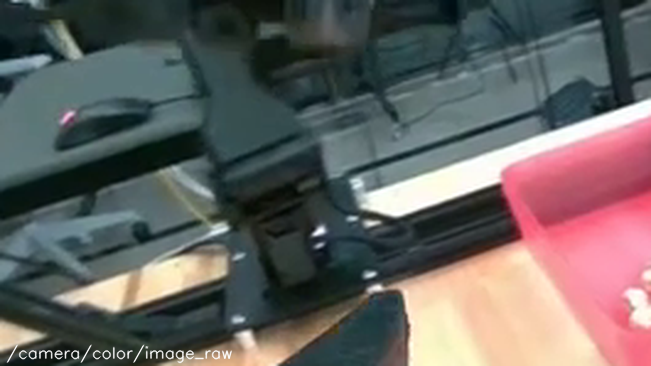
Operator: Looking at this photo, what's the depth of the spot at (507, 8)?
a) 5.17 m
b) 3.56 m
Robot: b
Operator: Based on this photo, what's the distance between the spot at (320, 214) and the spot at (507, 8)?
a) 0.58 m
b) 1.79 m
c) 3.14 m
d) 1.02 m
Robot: c
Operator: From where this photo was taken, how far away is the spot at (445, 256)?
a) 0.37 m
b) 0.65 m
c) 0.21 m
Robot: b
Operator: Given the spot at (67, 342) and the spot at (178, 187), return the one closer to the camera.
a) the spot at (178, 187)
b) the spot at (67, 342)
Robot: b
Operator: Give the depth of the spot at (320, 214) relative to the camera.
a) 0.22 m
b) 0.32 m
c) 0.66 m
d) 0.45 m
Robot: c
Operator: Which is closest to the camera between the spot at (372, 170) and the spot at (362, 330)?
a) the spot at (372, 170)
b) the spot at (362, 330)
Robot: b
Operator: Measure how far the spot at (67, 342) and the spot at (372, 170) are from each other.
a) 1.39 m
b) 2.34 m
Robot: b
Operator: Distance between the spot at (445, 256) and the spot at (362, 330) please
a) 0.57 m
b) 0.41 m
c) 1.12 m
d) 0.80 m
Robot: a
